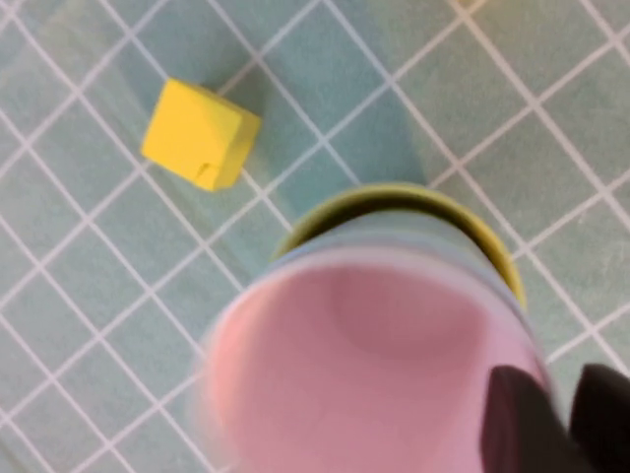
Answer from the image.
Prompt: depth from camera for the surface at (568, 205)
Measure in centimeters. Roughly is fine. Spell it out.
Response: Twenty-nine centimetres

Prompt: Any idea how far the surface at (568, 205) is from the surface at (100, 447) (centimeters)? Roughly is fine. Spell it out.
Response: Twenty-nine centimetres

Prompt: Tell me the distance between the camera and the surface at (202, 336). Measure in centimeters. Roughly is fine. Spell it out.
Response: Thirty-three centimetres

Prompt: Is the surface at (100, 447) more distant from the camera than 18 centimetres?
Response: Yep

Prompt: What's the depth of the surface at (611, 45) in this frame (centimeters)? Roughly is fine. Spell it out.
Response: Twenty-seven centimetres

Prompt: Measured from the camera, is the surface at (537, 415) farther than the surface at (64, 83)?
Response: Nope

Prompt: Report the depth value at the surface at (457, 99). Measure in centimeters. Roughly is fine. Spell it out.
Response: Twenty-eight centimetres

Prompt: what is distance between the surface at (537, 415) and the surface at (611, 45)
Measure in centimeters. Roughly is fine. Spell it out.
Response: Twenty-three centimetres

